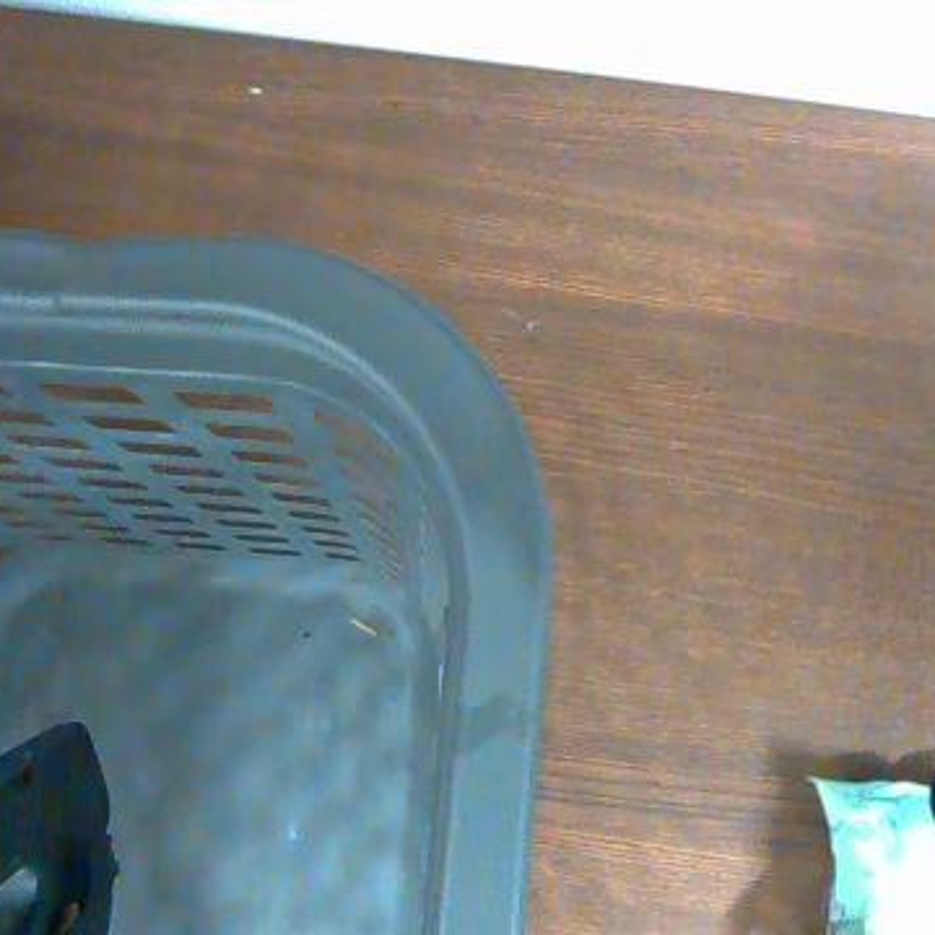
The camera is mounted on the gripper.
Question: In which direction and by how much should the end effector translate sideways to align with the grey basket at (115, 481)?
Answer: left: 150mm

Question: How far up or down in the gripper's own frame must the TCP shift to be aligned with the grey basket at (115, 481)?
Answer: down: 67mm

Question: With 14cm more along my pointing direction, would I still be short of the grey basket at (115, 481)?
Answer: yes

